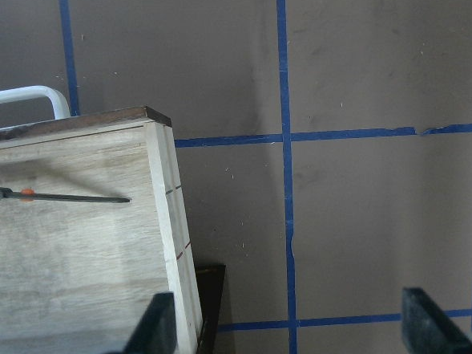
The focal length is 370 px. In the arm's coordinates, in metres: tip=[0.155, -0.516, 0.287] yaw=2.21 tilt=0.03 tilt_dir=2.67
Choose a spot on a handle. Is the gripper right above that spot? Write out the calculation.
Handle: at (38, 91)
Spot straight below the gripper: (263, 188)
Offset right in the image: about -0.182 m
Offset up in the image: about 0.107 m
Image right, in the arm's axes = (cos(yaw), sin(yaw)) = (cos(2.21), sin(2.21)) = (-0.597, 0.803)
Image up, in the arm's axes = (-sin(yaw), cos(yaw)) = (-0.803, -0.597)
Move = offset right * image right + offset up * image up = -0.182 * (-0.597, 0.803) + 0.107 * (-0.803, -0.597) = (0.023, -0.210) m
New position = tip + move = (0.155, -0.516) + (0.023, -0.210) = (0.178, -0.726) m
Length of the move = sqrt(0.023^2 + (-0.210)^2) = 0.211 m
Lined up (within 0.02 m)? 0.211 >= 0.02, so no
